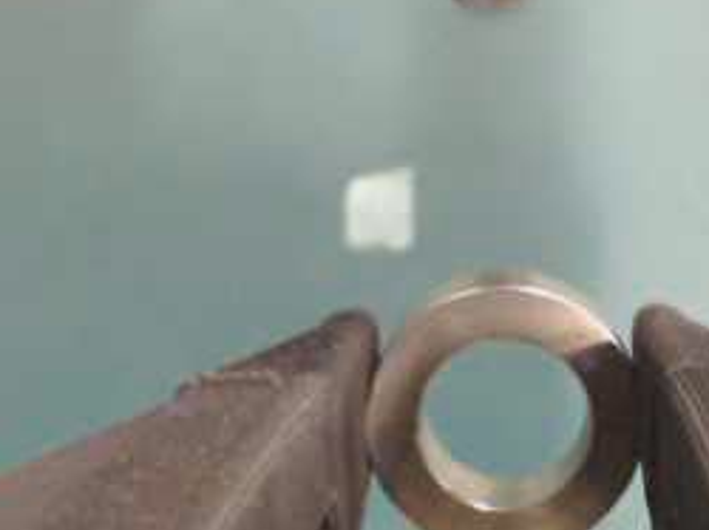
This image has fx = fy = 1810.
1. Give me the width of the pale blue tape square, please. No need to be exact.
12mm
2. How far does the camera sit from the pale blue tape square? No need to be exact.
305mm
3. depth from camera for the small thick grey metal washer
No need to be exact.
290mm
